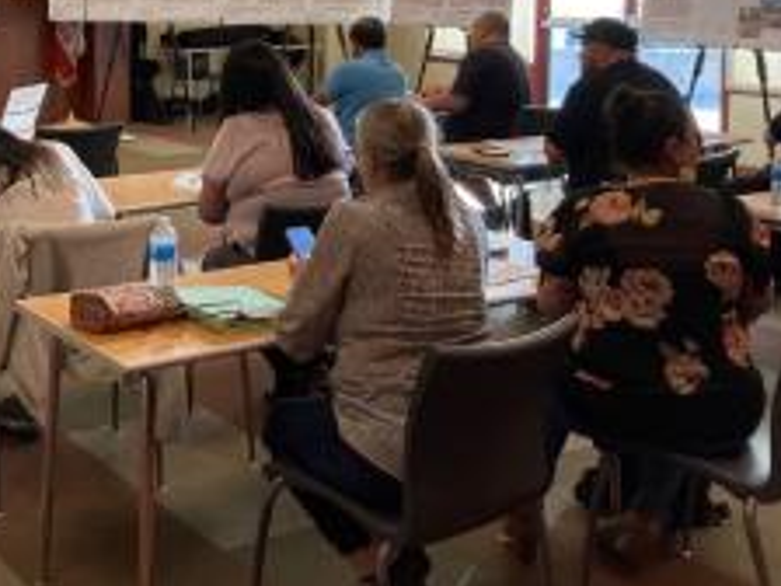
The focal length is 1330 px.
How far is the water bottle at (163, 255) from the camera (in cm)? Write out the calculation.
Edges: (163, 216), (163, 286)
True size ≈ 17.2 cm
Apparent size = 286 - 216 = 70 px
Depth = focal length × true size / apparent size = 1330 × 17.2 / 70 = 326.8 cm
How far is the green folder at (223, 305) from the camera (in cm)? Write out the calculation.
Edges: (180, 303), (284, 303)
True size ≈ 22.3 cm
Apparent size = 284 - 180 = 104 px
Depth = focal length × true size / apparent size = 1330 × 22.3 / 104 = 285.2 cm
